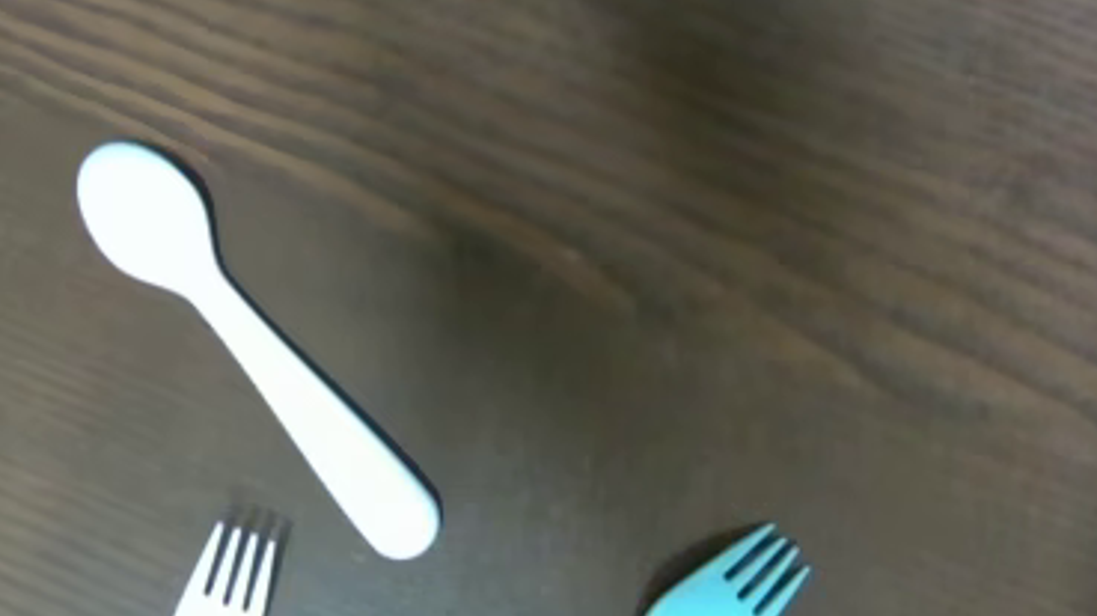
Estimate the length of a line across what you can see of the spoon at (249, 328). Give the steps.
True size ≈ 15.9 cm
Edges: (89, 154), (435, 531)
Size in pixels = √((435 − 89)² + (531 − 154)²) = 512 px
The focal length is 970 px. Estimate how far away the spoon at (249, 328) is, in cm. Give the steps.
Distance = focal length × true size ÷ size in pixels = 970 × 15.9 ÷ 512 = 30.1 cm
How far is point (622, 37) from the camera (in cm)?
29.8
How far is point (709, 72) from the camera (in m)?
0.295
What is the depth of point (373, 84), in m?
0.301
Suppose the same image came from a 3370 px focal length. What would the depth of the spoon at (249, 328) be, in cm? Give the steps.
Distance = focal length × true size ÷ size in pixels = 3370 × 15.9 ÷ 512 = 104.7 cm
